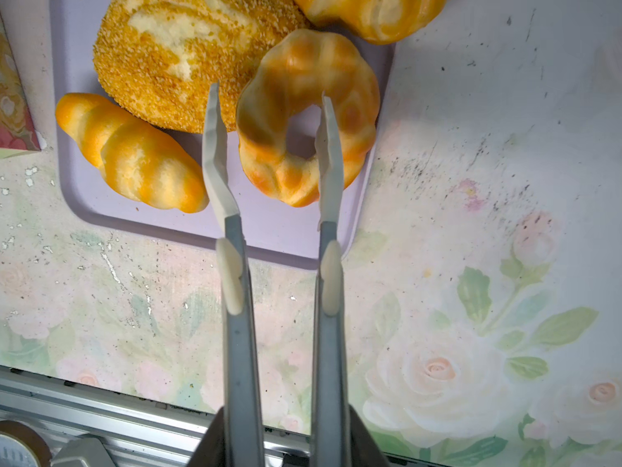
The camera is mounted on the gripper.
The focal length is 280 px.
- pre-approach TCP alignment for the striped roll at pixel x=132, y=154 (metres; use signs: + is left and down): (0.11, -0.06)
- TCP line-up move for the seeded loaf at pixel x=162, y=78 (metres; use signs: + is left and down): (0.08, -0.10)
- forward fingertip travel left to the striped roll at pixel x=132, y=154 (metres): 0.16
